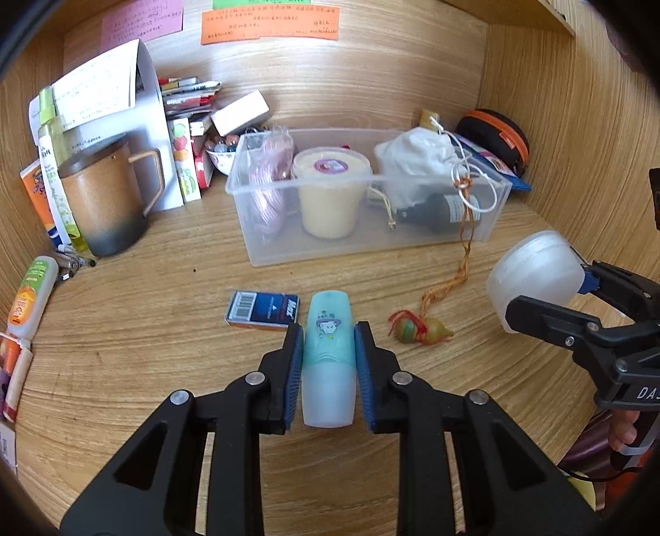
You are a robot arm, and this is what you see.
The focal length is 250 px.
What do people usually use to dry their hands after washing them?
A towel
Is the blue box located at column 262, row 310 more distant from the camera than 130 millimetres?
Yes.
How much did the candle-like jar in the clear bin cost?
Can't tell from the photo.
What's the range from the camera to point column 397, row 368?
Roughly 84 millimetres.
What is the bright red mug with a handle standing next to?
The mug with a handle isn't bright red; it is brown fading to dark grey, and it stands next to a tall bottle with a yellow-green top.
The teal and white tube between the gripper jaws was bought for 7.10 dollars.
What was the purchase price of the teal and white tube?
7.10 dollars
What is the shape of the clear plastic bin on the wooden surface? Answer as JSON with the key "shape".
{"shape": "rectangular"}
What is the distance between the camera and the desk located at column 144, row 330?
Roughly 147 millimetres.
